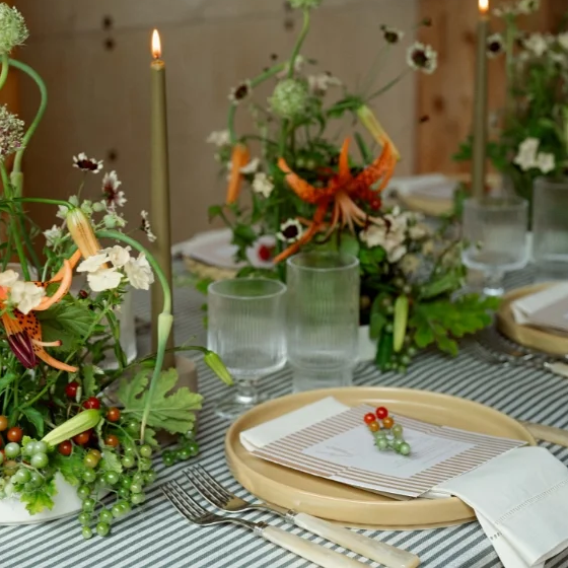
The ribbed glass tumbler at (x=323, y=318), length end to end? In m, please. 0.13
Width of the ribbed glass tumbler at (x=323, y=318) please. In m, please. 0.07
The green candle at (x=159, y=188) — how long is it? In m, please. 0.29
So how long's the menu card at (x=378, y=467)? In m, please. 0.24
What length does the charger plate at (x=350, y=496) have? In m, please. 0.25
